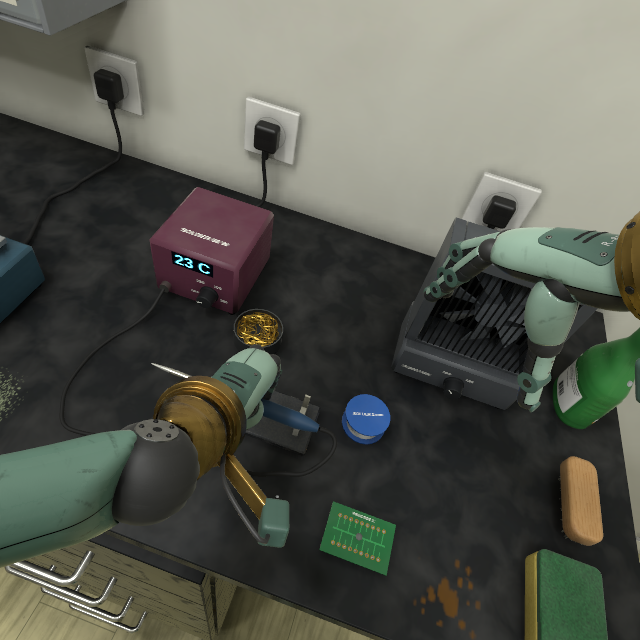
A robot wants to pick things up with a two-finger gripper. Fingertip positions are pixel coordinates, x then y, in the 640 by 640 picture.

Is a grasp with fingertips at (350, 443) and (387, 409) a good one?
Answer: Yes

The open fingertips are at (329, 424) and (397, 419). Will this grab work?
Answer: Yes

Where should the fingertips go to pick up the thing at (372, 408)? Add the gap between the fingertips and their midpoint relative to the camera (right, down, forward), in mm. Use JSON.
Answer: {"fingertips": [[337, 406], [392, 437]], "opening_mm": 75, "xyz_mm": [54, 123, 557]}

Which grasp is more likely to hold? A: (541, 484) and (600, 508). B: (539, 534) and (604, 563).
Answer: A

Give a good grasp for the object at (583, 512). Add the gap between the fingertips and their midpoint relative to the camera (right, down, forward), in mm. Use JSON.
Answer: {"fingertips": [[537, 486], [605, 510]], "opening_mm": 81, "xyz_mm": [292, 207, 536]}

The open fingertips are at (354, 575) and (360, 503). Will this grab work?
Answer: Yes

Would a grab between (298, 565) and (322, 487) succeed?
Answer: No

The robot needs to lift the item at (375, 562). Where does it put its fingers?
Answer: [[349, 576], [366, 503]]

